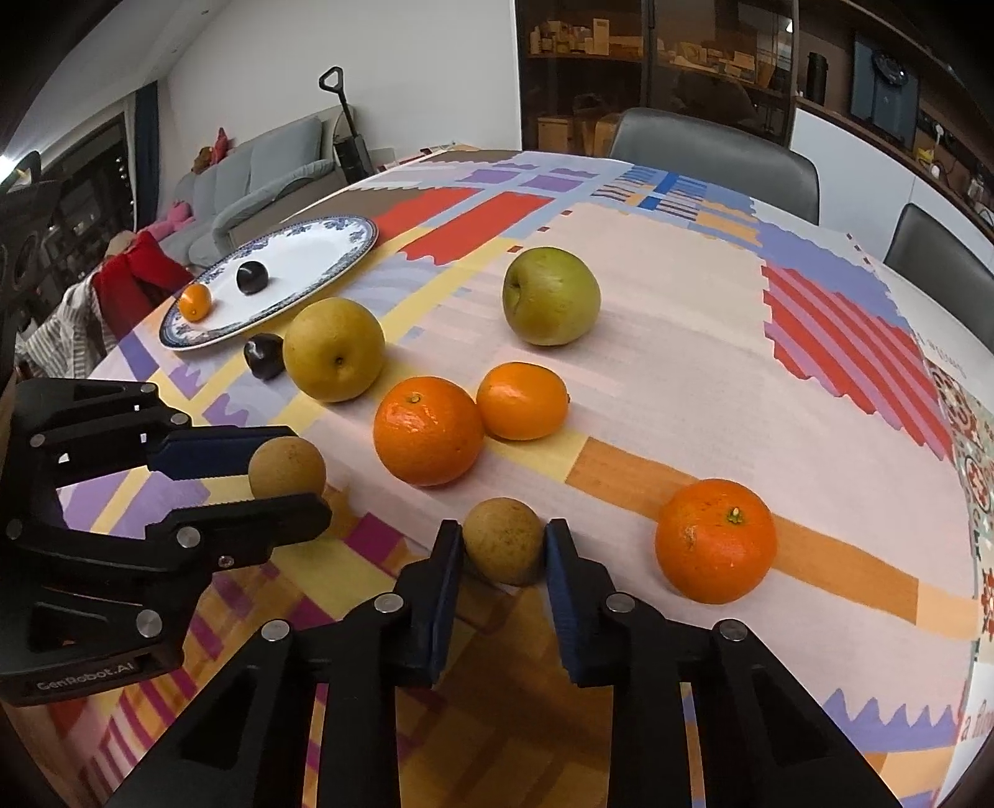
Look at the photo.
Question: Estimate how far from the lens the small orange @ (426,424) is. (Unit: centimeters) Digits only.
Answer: 12.4

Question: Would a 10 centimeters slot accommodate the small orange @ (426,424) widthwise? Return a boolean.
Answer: true

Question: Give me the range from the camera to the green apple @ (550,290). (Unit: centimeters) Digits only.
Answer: 15.9

